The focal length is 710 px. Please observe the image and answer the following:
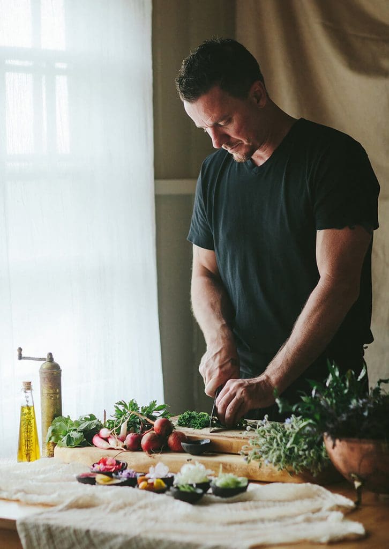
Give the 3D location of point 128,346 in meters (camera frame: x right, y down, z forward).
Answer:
(-0.29, 0.31, 3.14)

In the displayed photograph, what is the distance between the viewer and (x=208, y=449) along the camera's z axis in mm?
1887

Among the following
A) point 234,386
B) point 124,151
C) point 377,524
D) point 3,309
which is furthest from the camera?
point 124,151

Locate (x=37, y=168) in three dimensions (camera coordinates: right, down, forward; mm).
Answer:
(-591, -399, 2695)

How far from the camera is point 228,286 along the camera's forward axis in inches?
98.7

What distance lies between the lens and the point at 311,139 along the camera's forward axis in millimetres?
2248

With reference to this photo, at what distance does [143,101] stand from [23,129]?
0.73 meters

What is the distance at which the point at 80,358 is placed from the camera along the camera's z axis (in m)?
2.88

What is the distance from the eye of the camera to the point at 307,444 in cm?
163

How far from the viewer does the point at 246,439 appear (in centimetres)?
187

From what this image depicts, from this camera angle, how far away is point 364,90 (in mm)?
3289

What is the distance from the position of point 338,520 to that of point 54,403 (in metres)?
0.99

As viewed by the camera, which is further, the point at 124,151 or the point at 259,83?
the point at 124,151

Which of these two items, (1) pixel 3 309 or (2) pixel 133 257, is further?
(2) pixel 133 257

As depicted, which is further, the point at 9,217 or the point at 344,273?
the point at 9,217

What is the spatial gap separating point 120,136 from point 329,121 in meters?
1.03

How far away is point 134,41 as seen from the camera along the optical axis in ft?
10.3

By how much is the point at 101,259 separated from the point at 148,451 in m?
1.25

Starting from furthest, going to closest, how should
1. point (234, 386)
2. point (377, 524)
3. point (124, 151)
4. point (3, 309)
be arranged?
point (124, 151), point (3, 309), point (234, 386), point (377, 524)

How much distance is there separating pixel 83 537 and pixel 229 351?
0.96 meters

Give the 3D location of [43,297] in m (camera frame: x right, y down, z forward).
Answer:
(-0.58, 0.09, 2.74)

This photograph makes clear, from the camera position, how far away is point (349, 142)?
7.23ft

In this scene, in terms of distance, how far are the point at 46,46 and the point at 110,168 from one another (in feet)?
1.83
